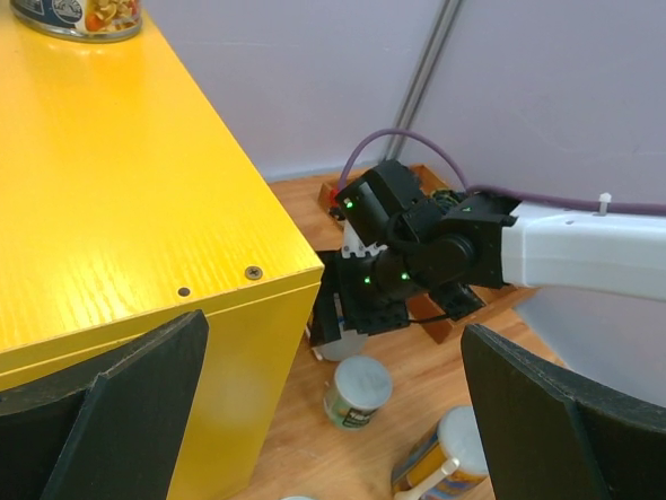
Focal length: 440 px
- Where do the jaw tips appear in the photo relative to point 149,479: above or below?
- above
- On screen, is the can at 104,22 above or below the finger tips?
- above
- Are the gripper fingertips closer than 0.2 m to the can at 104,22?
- no
